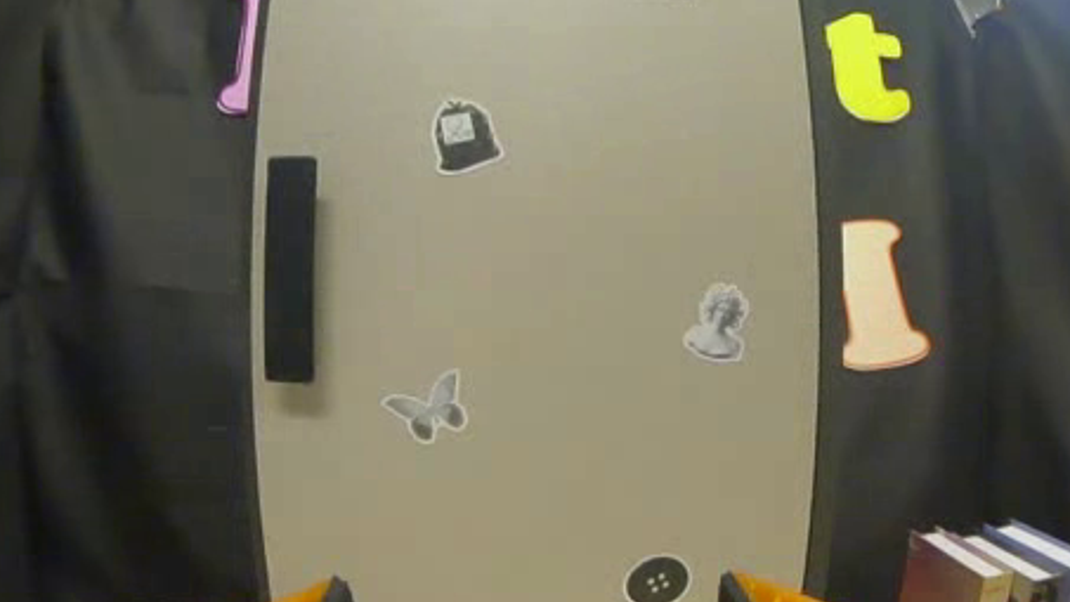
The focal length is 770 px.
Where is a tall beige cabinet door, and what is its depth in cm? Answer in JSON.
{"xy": [530, 282], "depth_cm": 45.8}
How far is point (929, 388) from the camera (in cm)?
124.2
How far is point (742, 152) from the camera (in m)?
0.469
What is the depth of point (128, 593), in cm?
91.1
